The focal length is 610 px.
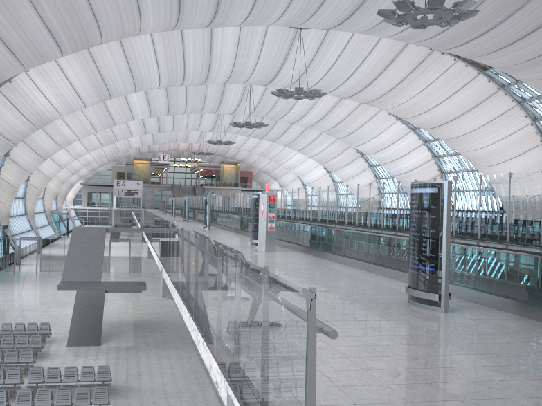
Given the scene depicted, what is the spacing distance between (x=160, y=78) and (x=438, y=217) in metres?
41.9

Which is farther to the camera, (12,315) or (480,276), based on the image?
(12,315)

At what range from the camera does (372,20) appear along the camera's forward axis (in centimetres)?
3436

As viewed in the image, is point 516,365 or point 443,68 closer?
point 516,365

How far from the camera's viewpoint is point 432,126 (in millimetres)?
55506

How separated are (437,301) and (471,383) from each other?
370 centimetres

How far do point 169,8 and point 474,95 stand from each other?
29259mm

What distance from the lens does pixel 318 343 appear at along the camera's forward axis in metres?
6.55

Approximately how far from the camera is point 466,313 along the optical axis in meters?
8.78

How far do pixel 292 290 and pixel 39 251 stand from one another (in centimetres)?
5165

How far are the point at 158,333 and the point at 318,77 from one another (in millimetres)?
28160

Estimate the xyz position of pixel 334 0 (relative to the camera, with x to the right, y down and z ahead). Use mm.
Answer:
(3273, -10440, 31696)

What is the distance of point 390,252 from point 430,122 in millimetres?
43894

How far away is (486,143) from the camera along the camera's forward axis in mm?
54099

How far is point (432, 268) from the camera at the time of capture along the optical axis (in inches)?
352

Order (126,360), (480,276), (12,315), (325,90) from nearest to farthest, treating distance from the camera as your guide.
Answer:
(480,276) < (126,360) < (12,315) < (325,90)

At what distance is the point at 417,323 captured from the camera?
7.91 meters

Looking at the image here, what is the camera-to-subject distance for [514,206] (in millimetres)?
11579

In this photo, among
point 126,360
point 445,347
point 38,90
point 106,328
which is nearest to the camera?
point 445,347

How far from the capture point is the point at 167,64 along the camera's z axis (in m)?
46.0

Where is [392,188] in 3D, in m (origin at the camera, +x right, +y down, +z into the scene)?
(3.31, -0.40, 16.86)

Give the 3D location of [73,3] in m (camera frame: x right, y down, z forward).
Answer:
(-8.80, -8.89, 27.15)
